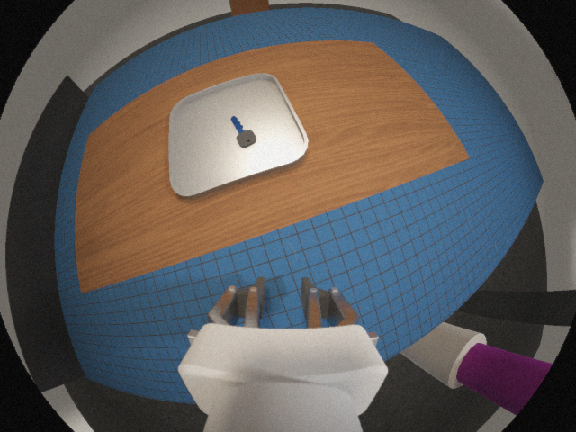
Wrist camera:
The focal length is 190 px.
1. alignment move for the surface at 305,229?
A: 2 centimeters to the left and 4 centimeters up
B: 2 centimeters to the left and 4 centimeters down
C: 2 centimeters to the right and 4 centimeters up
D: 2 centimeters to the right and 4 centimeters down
C: 2 centimeters to the right and 4 centimeters up
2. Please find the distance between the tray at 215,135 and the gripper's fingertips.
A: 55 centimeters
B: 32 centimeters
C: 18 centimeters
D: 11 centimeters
C: 18 centimeters
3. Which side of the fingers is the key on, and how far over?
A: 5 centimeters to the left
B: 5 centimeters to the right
A: 5 centimeters to the left
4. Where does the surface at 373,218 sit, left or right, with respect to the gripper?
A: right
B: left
A: right
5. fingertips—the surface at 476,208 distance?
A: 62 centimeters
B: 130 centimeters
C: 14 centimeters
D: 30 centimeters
D: 30 centimeters
